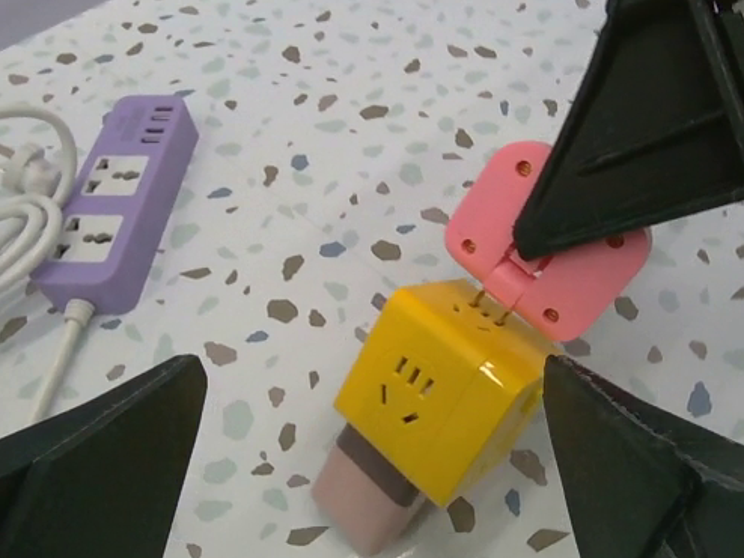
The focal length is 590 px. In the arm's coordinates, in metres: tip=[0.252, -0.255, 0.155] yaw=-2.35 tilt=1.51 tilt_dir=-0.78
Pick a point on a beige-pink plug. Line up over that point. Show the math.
Beige-pink plug: at (372, 501)
Going straight down, the gripper lands at: (393, 496)
Error right in the image ≈ -0.009 m
Error up in the image ≈ 0.001 m
Image right, in the arm's axes = (cos(yaw), sin(yaw)) = (cos(-2.35), sin(-2.35)) = (-0.703, -0.711)
Image up, in the arm's axes = (-sin(yaw), cos(yaw)) = (0.711, -0.703)
Move = error right × image right + error up × image up = -0.009 × (-0.703, -0.711) + 0.001 × (0.711, -0.703) = (0.007, 0.006) m
Target = tip + move = (0.252, -0.255) + (0.007, 0.006) = (0.259, -0.249) m
Length of the move = √(0.007² + 0.006²) = 0.009 m
Lined up before the move (within 0.02 m)? 0.009 < 0.02, so yes
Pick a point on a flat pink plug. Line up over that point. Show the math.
Flat pink plug: at (576, 289)
Going straight down, the gripper lands at: (393, 496)
Error right in the image ≈ 0.066 m
Error up in the image ≈ 0.048 m
Image right, in the arm's axes = (cos(yaw), sin(yaw)) = (cos(-2.35), sin(-2.35)) = (-0.703, -0.711)
Image up, in the arm's axes = (-sin(yaw), cos(yaw)) = (0.711, -0.703)
Move = error right × image right + error up × image up = 0.066 × (-0.703, -0.711) + 0.048 × (0.711, -0.703) = (-0.012, -0.081) m
Target = tip + move = (0.252, -0.255) + (-0.012, -0.081) = (0.240, -0.336) m
Length of the move = √((-0.012)² + (-0.081)²) = 0.082 m
Lined up before the move (within 0.02 m)? 0.082 ≥ 0.02, so no
